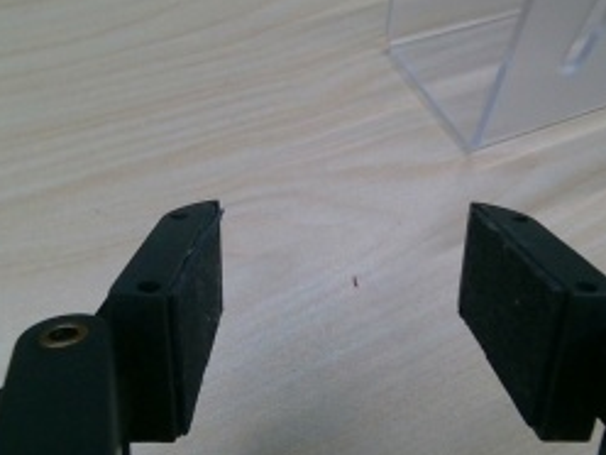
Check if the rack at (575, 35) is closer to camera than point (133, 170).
yes
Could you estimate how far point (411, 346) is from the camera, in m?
roughly 0.145 m
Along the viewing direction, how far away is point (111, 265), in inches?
roughly 6.2 in
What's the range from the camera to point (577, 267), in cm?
roughly 8.1 cm
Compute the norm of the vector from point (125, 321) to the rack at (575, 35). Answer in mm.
roughly 150 mm
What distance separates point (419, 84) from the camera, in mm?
roughly 208 mm
